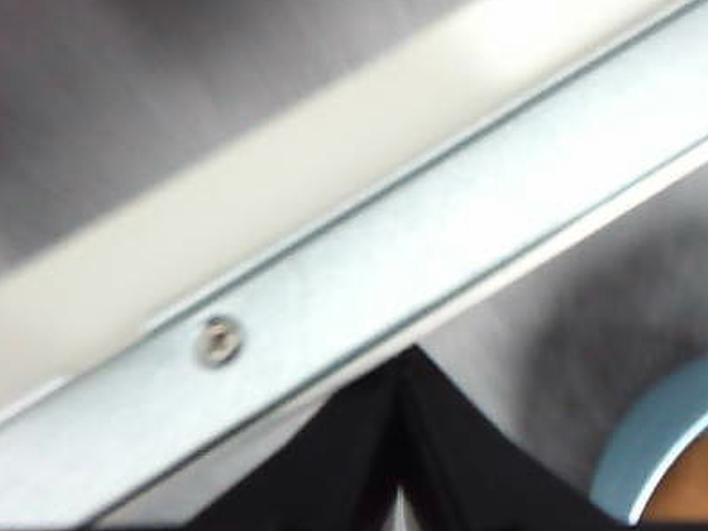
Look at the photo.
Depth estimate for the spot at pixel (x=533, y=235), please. 0.12 meters
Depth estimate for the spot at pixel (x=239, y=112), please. 0.23 meters
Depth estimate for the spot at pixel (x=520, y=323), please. 0.25 meters
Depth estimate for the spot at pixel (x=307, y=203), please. 0.12 meters
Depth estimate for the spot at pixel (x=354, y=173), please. 0.13 meters
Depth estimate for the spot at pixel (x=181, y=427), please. 0.11 meters
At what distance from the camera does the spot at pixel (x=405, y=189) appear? 0.12 meters
